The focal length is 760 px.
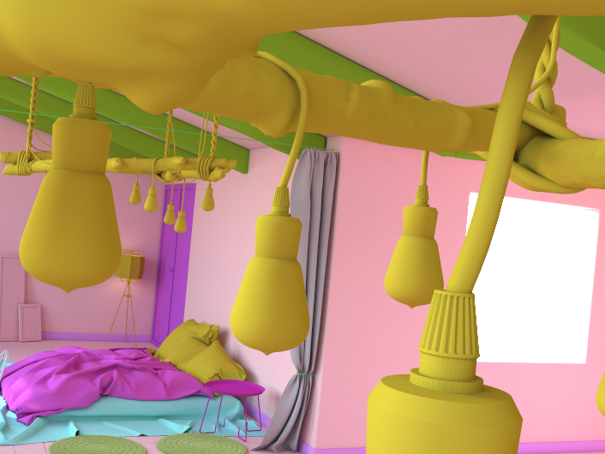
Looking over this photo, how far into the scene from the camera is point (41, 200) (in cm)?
74

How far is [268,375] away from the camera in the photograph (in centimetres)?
787

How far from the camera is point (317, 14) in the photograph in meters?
0.30

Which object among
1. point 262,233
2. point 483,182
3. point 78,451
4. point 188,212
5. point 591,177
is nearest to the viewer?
point 483,182

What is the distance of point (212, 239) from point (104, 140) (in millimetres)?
9156

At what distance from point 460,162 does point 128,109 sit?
3.61 m

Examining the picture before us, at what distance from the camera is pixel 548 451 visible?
26.0 ft

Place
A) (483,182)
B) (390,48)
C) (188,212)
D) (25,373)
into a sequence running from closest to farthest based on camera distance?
(483,182) < (390,48) < (25,373) < (188,212)

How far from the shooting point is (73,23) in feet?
1.08

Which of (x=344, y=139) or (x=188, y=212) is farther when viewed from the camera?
(x=188, y=212)

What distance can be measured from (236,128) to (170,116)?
0.60 meters

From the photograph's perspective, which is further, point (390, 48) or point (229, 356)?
point (229, 356)

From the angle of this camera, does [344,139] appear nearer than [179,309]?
Yes

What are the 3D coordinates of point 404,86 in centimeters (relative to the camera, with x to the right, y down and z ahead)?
(67, -93, 506)

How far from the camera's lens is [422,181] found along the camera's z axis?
4.35 ft

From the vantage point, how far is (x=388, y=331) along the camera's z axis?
7.08 meters

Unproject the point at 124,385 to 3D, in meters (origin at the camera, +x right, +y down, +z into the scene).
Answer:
(-1.80, 1.60, 7.61)

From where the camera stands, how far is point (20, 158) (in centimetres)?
592

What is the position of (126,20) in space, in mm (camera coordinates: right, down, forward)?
(-76, -90, 326)

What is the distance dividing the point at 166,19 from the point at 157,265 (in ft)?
39.9

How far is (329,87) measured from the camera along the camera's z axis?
3.32 feet

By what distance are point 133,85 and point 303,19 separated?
0.33 feet

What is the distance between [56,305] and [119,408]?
4624mm
